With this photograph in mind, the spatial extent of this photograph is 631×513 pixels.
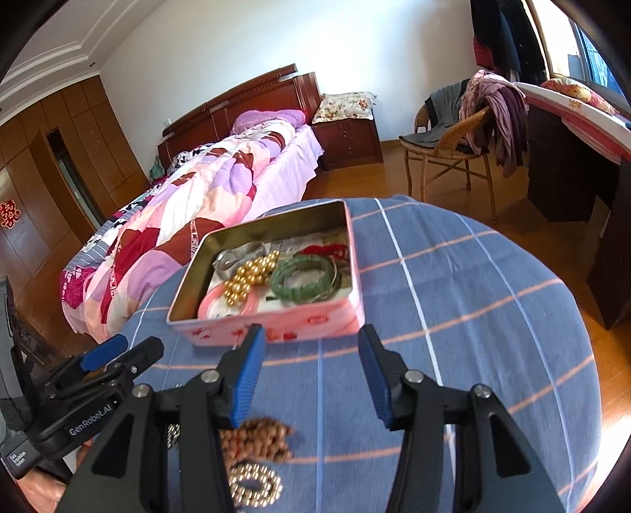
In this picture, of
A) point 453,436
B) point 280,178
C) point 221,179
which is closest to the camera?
point 453,436

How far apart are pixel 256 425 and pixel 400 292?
16.9 cm

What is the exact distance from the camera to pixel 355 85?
5.672 feet

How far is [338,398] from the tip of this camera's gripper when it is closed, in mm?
75

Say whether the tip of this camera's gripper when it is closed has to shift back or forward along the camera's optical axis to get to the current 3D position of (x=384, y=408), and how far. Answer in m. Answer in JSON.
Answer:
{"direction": "back", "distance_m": 0.059}

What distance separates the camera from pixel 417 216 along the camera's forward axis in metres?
0.27

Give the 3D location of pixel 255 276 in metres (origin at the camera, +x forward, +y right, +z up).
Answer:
(0.265, -0.058, -0.008)

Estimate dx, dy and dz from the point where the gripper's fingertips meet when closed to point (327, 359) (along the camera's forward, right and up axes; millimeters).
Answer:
(64, 15, -39)

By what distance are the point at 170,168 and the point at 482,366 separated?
9.384ft

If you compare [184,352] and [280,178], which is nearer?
[184,352]

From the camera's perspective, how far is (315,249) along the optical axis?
0.26 metres

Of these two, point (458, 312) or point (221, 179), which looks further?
point (221, 179)

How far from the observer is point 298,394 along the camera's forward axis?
0.18 m

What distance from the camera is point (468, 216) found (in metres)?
1.10

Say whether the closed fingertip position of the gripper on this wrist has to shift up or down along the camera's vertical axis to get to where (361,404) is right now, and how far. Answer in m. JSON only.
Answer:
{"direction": "down", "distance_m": 0.063}

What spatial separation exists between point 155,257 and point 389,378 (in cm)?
67.0

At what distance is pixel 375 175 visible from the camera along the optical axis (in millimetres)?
1756

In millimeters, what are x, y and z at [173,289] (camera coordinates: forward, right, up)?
(332, -207, -31)

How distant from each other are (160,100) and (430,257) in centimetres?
335.3

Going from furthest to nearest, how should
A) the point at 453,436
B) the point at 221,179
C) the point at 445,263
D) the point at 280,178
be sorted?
the point at 280,178, the point at 221,179, the point at 445,263, the point at 453,436

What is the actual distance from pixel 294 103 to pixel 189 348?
2182 mm

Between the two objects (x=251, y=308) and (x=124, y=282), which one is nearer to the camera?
(x=251, y=308)

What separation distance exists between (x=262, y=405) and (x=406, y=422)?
149mm

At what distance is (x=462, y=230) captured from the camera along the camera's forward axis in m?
0.23

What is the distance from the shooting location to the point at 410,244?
0.25m

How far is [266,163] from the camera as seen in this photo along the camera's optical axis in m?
1.18

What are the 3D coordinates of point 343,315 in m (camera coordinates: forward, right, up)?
(0.185, 0.028, -0.036)
